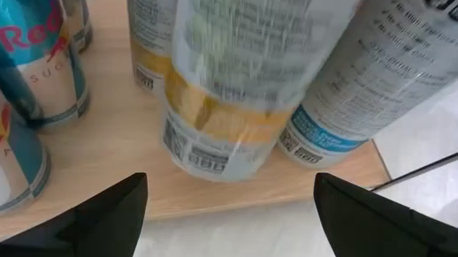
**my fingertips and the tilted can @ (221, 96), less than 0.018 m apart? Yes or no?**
No

